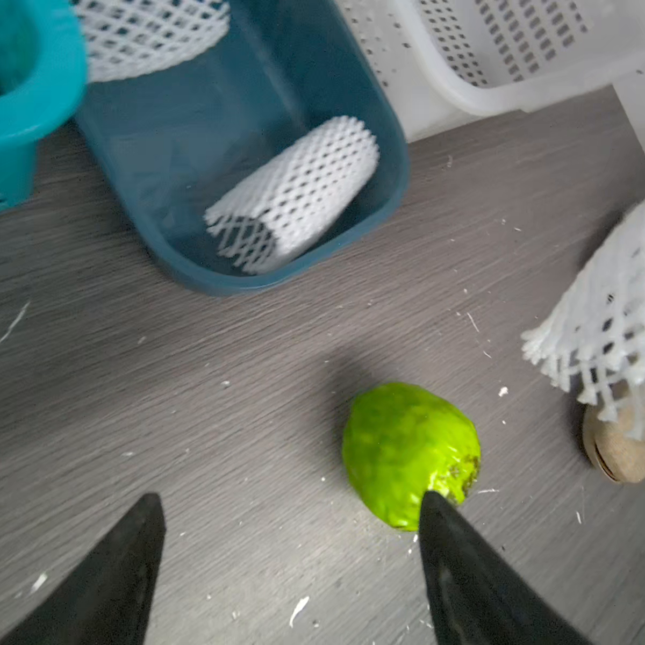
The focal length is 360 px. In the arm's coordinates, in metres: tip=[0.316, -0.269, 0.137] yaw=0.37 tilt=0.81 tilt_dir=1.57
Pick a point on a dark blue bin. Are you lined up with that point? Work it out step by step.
Dark blue bin: pixel (183, 128)
Where the gripper would land if it went straight down: (209, 463)
Error right in the image ≈ -0.028 m
Error up in the image ≈ 0.190 m
Image right, in the arm's axes = (cos(yaw), sin(yaw)) = (cos(0.37), sin(0.37)) = (0.932, 0.362)
Image up, in the arm's axes = (-sin(yaw), cos(yaw)) = (-0.362, 0.932)
Move = error right · image right + error up · image up = -0.028 · (0.932, 0.362) + 0.190 · (-0.362, 0.932) = (-0.095, 0.167) m
Target = tip + move = (0.316, -0.269) + (-0.095, 0.167) = (0.221, -0.102) m
Length of the move = √((-0.095)² + 0.167²) = 0.192 m
Lined up (within 0.02 m)? 0.192 ≥ 0.02, so no
